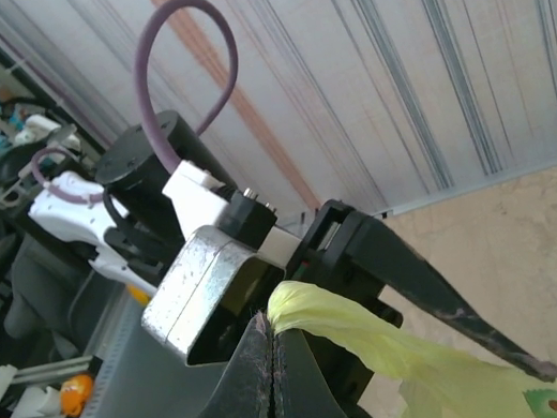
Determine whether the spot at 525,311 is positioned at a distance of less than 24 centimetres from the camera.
No
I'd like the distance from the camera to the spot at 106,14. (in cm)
Depth: 57.6 centimetres.
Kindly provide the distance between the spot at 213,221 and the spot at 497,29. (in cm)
It's about 53.8 centimetres.
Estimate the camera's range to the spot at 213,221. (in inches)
6.0 inches, roughly.
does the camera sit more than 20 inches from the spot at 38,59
Yes
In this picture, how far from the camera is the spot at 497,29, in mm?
That's 532 millimetres.
